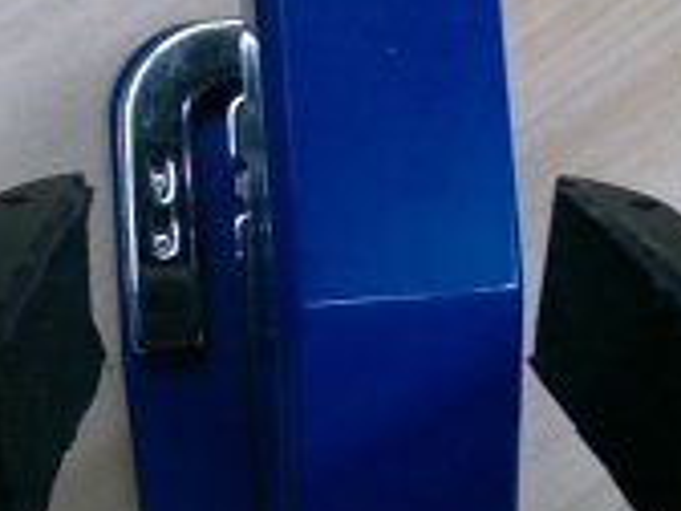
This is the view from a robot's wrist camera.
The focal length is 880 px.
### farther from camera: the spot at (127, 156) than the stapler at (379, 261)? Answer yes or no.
Yes.

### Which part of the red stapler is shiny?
The stapler is blue, not red; its anvil plate is shiny.

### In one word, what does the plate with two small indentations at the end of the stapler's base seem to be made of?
Metal

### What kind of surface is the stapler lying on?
It is lying on a pale surface with a wood-grain look.

